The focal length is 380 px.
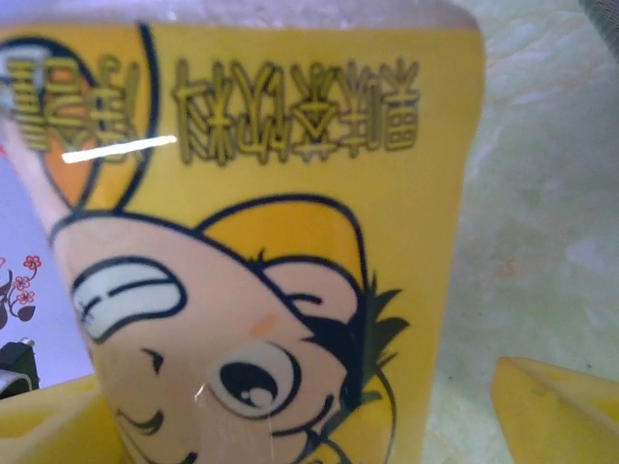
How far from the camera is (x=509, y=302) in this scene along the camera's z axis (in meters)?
0.235

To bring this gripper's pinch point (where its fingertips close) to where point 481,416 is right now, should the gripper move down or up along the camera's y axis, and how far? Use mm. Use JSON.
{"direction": "down", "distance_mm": 77}

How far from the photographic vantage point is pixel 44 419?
0.070 m

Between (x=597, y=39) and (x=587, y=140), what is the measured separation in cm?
7.0

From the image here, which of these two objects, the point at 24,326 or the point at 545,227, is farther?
the point at 24,326

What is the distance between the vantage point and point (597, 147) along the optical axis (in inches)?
8.71

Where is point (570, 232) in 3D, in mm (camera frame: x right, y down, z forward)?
(152, 0, 220)

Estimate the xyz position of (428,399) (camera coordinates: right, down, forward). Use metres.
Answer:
(0.079, 0.114, 0.255)

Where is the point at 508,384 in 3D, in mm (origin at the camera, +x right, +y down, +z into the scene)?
(45, 35, 87)

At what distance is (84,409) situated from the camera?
0.073 m

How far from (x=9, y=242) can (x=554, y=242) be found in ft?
2.011

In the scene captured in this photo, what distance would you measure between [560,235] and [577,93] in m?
0.094

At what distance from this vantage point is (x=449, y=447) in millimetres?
239

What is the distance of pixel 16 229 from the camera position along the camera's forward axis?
1.635ft

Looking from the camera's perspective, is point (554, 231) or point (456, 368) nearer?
point (554, 231)

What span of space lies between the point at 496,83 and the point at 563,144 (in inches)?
3.00

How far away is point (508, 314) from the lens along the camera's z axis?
0.767 ft

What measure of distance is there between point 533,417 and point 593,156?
20.6 cm

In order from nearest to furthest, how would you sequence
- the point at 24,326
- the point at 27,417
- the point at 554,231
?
the point at 27,417 → the point at 554,231 → the point at 24,326

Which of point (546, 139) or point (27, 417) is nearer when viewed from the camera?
point (27, 417)

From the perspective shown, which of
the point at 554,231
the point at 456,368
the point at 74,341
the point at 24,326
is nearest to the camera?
the point at 554,231

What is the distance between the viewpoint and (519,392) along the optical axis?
0.268ft

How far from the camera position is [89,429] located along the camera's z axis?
0.239 feet

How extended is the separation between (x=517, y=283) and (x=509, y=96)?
0.138 m

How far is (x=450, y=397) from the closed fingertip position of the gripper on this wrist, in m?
0.192

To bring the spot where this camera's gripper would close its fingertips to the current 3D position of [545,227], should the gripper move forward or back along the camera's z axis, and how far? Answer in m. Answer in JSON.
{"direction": "forward", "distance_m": 0.138}

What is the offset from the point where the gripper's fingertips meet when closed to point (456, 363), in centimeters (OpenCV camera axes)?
(9.5, 5.1, 15.7)
